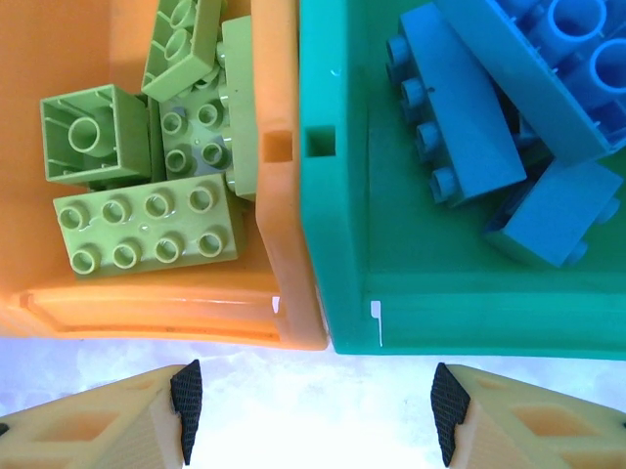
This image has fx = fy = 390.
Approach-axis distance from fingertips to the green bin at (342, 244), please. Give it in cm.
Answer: Something like 1.0cm.
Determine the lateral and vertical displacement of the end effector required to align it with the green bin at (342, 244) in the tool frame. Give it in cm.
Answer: Go 0.6cm to the right and 3.3cm up.
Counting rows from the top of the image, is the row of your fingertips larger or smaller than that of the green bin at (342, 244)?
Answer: The row number is larger for the fingertips.
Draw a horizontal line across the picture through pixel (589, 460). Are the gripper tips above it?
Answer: Yes.
